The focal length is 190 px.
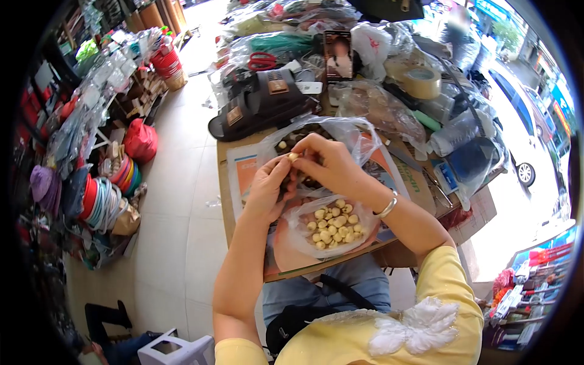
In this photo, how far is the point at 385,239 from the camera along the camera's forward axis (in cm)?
31.6

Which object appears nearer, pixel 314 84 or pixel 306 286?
pixel 314 84

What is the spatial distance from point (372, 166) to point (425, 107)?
0.279 meters

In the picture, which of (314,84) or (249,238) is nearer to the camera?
(249,238)

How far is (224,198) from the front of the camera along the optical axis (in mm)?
385

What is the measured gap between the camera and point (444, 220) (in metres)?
0.454

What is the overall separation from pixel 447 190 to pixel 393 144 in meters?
0.184

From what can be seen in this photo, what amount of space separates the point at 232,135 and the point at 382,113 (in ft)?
1.163

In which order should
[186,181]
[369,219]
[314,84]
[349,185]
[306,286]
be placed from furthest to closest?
[186,181]
[306,286]
[314,84]
[369,219]
[349,185]

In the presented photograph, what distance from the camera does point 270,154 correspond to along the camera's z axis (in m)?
0.367

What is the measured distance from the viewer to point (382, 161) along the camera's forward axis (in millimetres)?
377

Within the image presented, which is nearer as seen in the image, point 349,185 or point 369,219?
point 349,185

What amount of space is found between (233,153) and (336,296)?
0.468m

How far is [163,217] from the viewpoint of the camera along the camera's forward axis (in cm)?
106.5

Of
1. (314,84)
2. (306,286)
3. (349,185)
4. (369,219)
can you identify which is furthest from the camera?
(306,286)

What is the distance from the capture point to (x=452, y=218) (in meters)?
0.443

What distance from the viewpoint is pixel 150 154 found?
50.36 inches

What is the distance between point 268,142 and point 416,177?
33.5 cm

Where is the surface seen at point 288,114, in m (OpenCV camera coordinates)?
(-0.019, -0.144, 0.421)

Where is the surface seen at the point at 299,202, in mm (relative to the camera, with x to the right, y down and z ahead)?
(5, 49, 359)

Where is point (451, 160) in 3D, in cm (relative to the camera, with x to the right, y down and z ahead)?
(40.9, -4.1, 36.5)

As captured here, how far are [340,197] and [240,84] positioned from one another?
0.378 meters

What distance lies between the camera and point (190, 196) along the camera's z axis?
117.8 centimetres
